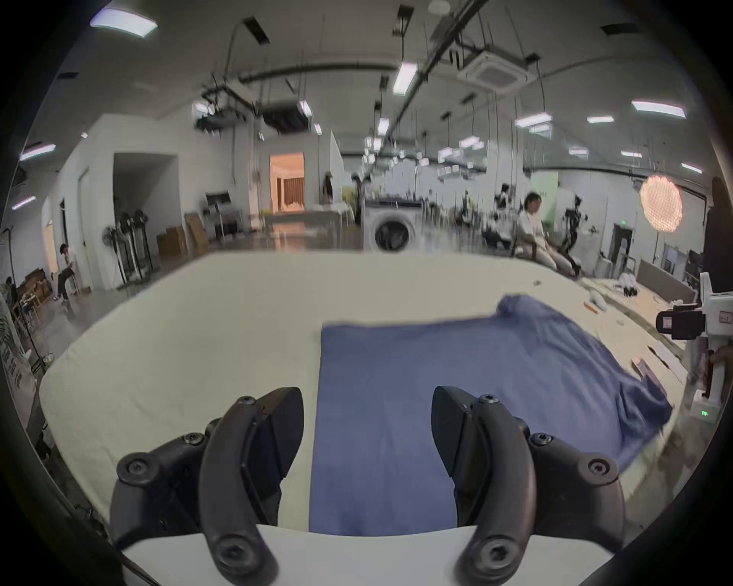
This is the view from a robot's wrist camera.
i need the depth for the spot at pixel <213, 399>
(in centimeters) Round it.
Roughly 25 cm from the viewpoint.
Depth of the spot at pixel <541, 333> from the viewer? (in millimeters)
About 408 mm.
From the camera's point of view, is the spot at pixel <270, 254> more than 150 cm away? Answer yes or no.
No
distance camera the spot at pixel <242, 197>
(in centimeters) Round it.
I'd estimate 542 cm.
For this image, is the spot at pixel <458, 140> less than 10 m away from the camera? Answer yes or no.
Yes
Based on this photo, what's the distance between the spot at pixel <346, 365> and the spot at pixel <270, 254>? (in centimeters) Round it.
They're about 88 cm apart.
